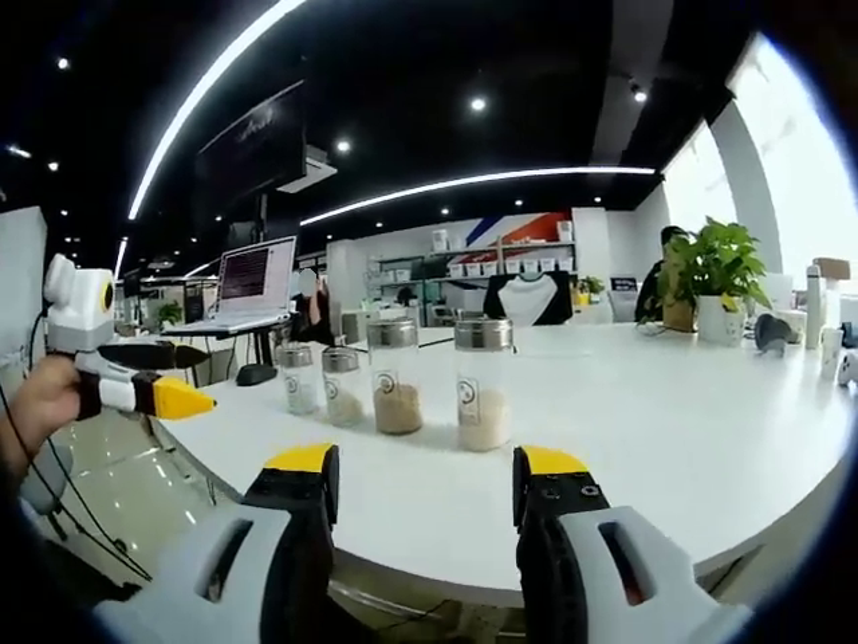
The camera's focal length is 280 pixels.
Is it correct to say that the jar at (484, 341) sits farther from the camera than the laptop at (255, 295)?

no

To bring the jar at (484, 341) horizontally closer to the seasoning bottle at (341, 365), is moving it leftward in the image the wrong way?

no

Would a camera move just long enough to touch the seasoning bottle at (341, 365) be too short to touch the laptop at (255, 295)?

yes

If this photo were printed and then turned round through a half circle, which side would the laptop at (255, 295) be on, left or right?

right

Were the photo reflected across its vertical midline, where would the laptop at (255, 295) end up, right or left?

right

